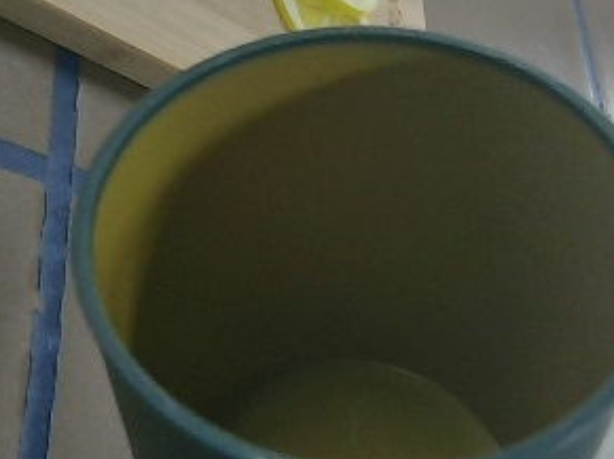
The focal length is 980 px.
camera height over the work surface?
24.9 cm.
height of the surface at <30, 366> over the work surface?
0.0 cm.
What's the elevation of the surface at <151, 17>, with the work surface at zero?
1.6 cm.
